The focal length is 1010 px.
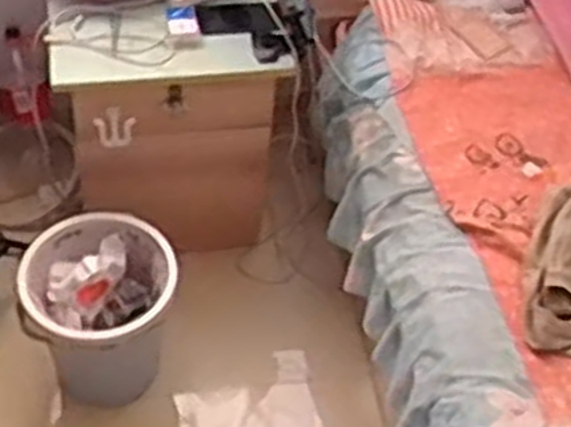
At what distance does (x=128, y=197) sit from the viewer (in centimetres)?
185.7

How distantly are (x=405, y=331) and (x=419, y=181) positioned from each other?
231mm

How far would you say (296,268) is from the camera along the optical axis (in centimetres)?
200.9

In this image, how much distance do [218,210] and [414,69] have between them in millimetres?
496

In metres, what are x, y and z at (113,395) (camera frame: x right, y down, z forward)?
(-0.319, 0.337, 1.877)

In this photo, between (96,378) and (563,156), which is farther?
(96,378)

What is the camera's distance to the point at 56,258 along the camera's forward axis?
1704 millimetres

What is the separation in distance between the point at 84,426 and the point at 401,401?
0.79m

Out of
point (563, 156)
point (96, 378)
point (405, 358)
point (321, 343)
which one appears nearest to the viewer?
point (405, 358)

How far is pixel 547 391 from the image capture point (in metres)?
1.31

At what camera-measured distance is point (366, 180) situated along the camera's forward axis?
1598mm

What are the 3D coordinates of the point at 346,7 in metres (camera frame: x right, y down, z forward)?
(0.115, -0.388, 1.880)

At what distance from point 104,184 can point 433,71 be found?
0.62m

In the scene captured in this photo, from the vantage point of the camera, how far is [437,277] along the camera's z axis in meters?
1.46

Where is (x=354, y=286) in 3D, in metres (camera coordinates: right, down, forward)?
(0.115, 0.121, 1.684)

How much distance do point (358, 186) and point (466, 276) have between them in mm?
261

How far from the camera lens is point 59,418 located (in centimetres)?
199.4

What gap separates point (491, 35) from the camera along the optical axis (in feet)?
5.50

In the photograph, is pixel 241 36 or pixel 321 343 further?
pixel 321 343

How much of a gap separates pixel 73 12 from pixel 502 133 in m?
0.75

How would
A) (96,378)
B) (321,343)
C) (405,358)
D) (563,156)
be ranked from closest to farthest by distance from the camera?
1. (405,358)
2. (563,156)
3. (96,378)
4. (321,343)

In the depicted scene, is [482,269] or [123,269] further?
[123,269]

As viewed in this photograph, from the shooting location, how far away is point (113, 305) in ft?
5.54
